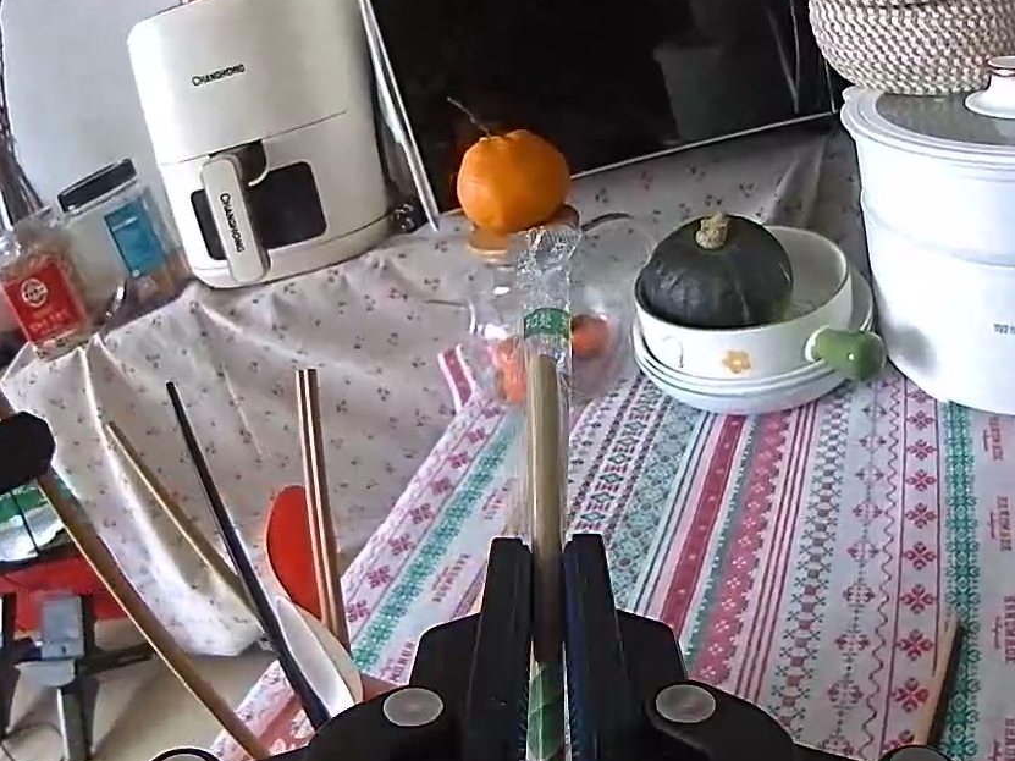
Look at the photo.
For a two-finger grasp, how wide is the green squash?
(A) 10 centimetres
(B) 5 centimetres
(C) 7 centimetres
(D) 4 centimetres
(A) 10 centimetres

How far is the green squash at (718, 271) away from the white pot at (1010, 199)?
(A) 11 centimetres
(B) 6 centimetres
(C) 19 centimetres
(C) 19 centimetres

